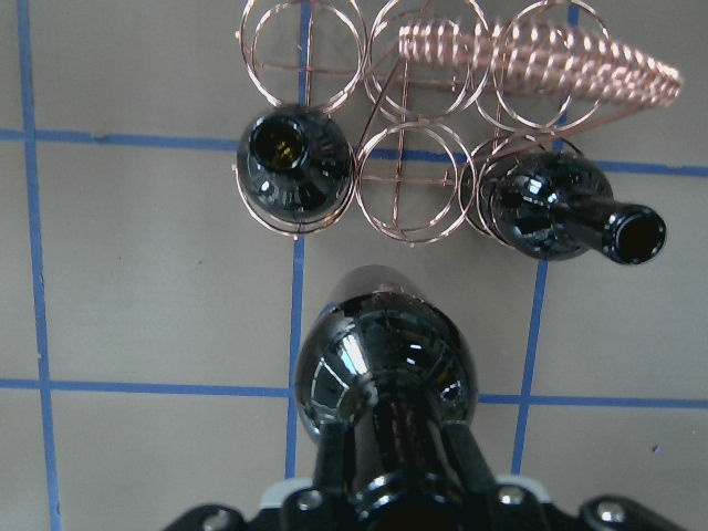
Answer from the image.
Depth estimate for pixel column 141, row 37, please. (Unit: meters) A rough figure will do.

~0.45m

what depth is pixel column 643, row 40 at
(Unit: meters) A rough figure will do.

~0.46m

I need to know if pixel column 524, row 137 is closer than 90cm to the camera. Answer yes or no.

yes

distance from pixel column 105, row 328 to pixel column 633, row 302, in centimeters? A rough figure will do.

~52cm

